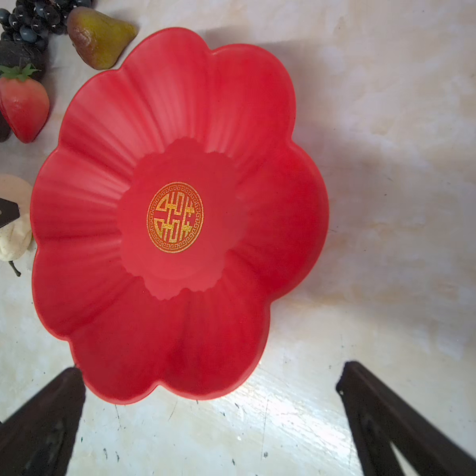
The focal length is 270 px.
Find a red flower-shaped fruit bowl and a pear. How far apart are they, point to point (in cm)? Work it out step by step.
Red flower-shaped fruit bowl: pixel (181, 197), depth ≈ 23.9 cm
Pear: pixel (101, 35), depth ≈ 27.1 cm
Offset across the image ≈ 17.8 cm
Depth offset = 27.1 − 23.9 = 3.2 cm
Straight-line distance = √(offset across the image² + depth offset²) = √(17.8² + 3.2²) = 18.1 cm
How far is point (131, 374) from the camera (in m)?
0.188
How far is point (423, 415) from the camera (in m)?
0.152
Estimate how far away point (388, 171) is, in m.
0.175
